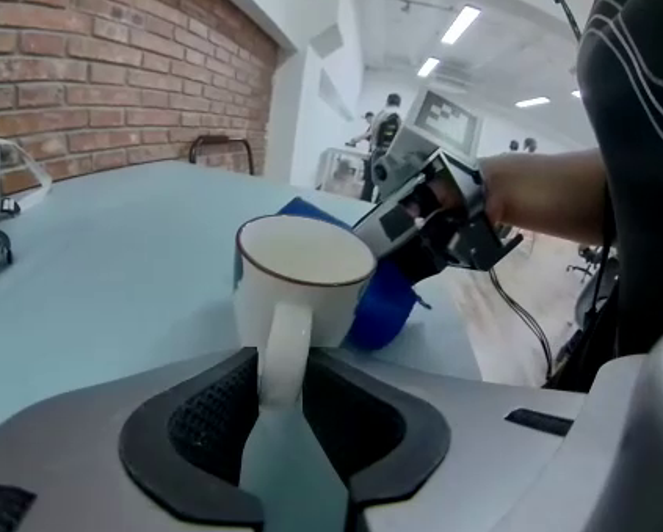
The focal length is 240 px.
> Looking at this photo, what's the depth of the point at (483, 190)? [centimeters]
About 17.6 cm.
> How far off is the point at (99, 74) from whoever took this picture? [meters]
It's about 0.288 m away.
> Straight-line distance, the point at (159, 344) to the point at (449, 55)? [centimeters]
Somewhere around 551.6 cm.
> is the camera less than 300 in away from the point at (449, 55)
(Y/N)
Y
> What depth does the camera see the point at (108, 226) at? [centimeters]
Roughly 23.6 cm from the viewpoint.
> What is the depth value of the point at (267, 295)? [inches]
About 4.3 in from the camera.
